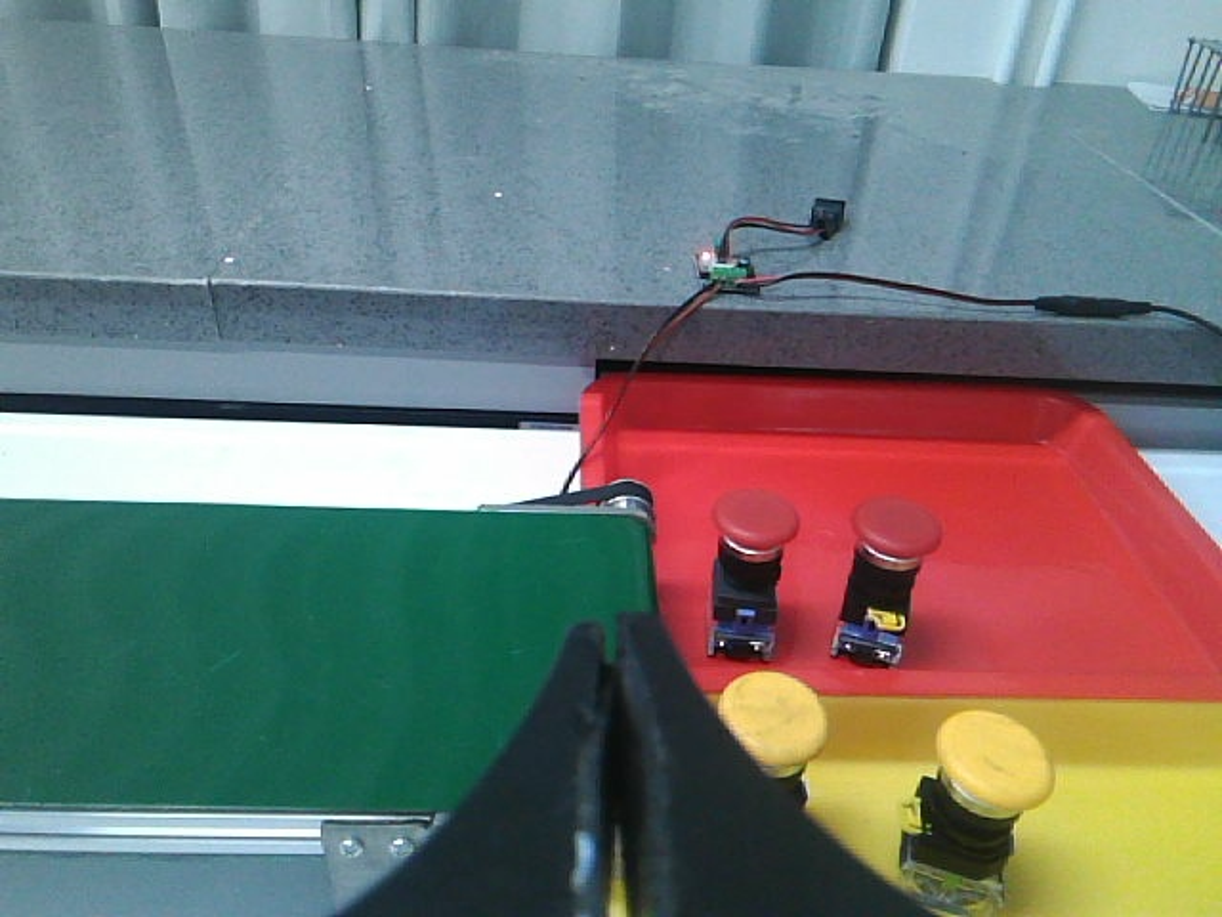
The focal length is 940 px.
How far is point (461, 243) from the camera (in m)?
0.60
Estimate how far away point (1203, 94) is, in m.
1.00
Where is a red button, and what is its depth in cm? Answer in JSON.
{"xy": [757, 520], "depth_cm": 41.0}
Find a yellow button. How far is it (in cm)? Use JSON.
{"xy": [990, 755], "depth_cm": 31.7}
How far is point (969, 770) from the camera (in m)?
0.31
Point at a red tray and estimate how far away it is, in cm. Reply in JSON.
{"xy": [1072, 583], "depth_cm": 50.6}
